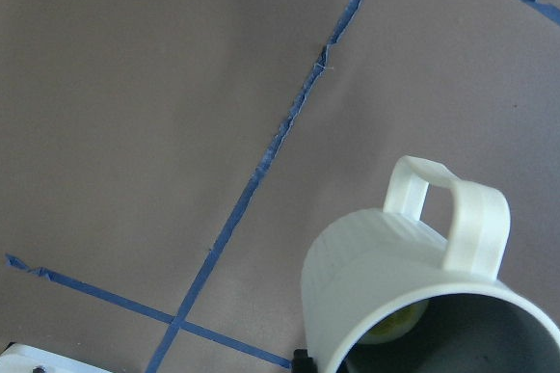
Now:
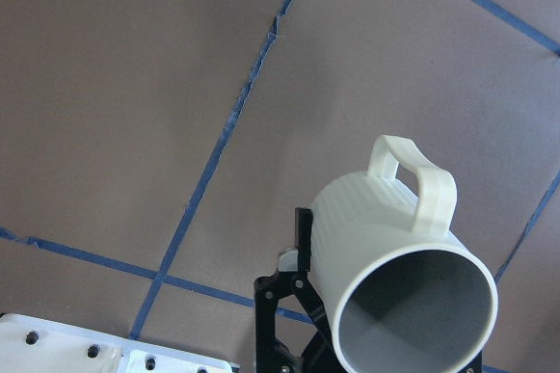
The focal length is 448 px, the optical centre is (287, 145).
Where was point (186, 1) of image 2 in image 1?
[222, 23]
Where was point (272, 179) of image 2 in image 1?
[308, 229]
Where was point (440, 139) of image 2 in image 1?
[517, 197]
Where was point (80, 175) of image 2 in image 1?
[96, 209]
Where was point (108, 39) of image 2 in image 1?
[133, 62]
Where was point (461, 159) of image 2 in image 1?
[540, 223]
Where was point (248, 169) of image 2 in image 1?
[281, 215]
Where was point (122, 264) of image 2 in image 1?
[137, 305]
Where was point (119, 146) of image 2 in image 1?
[139, 180]
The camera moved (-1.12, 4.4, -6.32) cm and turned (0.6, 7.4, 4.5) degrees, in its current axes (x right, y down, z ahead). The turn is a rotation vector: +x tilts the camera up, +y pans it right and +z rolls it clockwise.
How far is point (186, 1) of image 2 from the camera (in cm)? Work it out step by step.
In image 1: (222, 23)
Lens distortion: small
With the camera's turn undone = (222, 23) rotated by (-0.6, -7.4, -4.5) degrees = (152, 32)
Disparity in x = 152 - 186 = -34 px
Pixels from centre = 152 - 287 = -135 px
Depth = (focal length * move right - pixels from centre * move ahead) / disparity = (448 * (-1.12) - (-135) * (-6.32)) / (-34) = (-501.76 - 853.2) / (-34) = -1354.96 / (-34) = 39.9 cm
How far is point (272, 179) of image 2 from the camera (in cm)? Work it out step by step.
In image 1: (308, 229)
Lens distortion: small
With the camera's turn undone = (308, 229) rotated by (-0.6, -7.4, -4.5) degrees = (257, 234)
Disparity in y = 234 - 179 = 55 px
Pixels from centre = 234 - 145 = 89 px
Depth = (focal length * move down - pixels from centre * move ahead) / disparity = (448 * 4.4 - 89 * (-6.32)) / 55 = (1971.2 - (-562.48)) / 55 = 2533.68 / 55 = 46.1 cm
